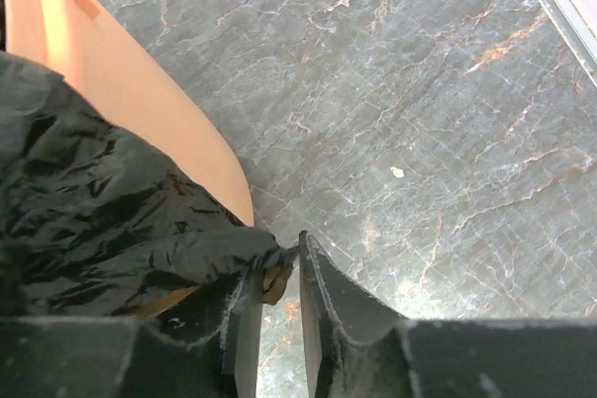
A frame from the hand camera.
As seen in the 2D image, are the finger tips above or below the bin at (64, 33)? In the 2D image, the finger tips are below the bin at (64, 33).
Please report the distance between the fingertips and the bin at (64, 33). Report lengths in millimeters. From the fingertips, the distance to the bin at (64, 33) comes to 94 millimeters.
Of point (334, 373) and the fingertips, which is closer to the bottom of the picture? Point (334, 373) is nearer the bottom of the picture than the fingertips.
